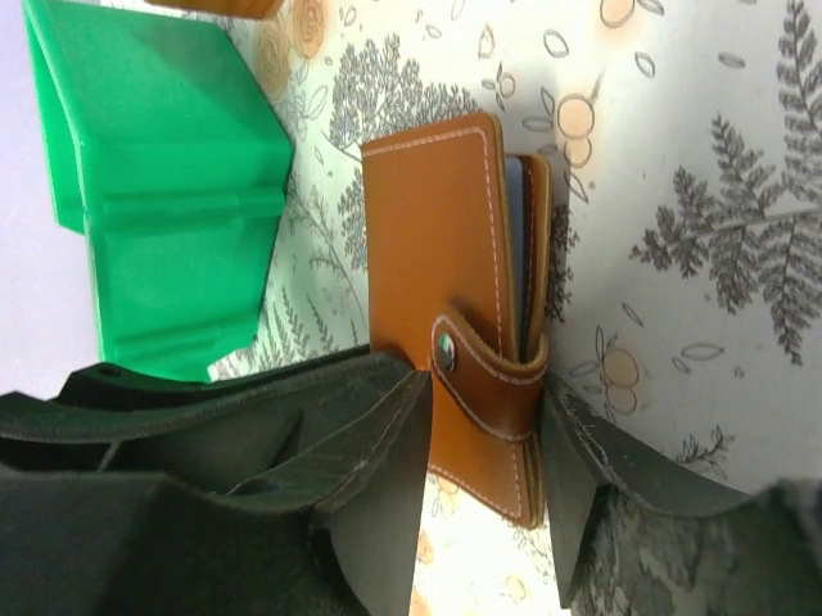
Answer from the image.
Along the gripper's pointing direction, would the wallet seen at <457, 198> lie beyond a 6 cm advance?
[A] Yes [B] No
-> B
